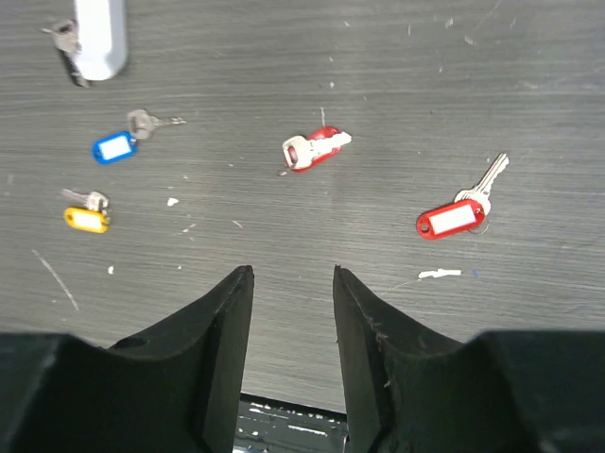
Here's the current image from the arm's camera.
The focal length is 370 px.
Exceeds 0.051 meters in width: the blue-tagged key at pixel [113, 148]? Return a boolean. false
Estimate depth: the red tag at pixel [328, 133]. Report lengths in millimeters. 280 millimeters
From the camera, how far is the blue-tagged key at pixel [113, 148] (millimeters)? 327 millimeters
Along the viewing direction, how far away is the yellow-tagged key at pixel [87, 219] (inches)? 13.8 inches
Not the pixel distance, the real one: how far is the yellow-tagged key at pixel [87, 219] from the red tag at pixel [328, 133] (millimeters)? 243 millimeters
